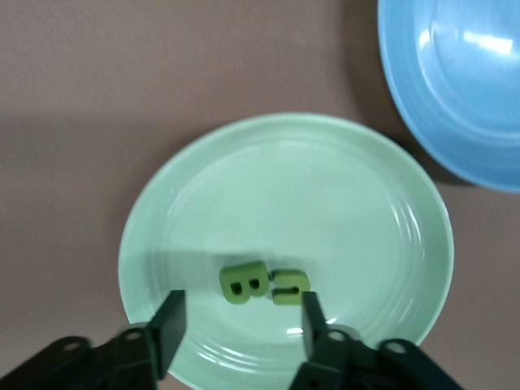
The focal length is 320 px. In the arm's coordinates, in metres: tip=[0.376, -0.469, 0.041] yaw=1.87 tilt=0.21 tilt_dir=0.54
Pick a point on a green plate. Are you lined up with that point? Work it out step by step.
Green plate: pixel (203, 188)
Spot straight below the gripper: (243, 280)
Error right in the picture: about -0.020 m
Error up in the picture: about 0.060 m
Picture right, in the arm's axes = (cos(yaw), sin(yaw)) = (cos(1.87), sin(1.87)) = (-0.295, 0.956)
Picture up, in the arm's axes = (-sin(yaw), cos(yaw)) = (-0.956, -0.295)
Move = error right * picture right + error up * picture up = -0.020 * (-0.295, 0.956) + 0.060 * (-0.956, -0.295) = (-0.051, -0.037) m
Target = tip + move = (0.376, -0.469) + (-0.051, -0.037) = (0.325, -0.506) m
Length of the move = sqrt((-0.051)^2 + (-0.037)^2) = 0.063 m
Lined up (within 0.02 m)? 0.063 >= 0.02, so no
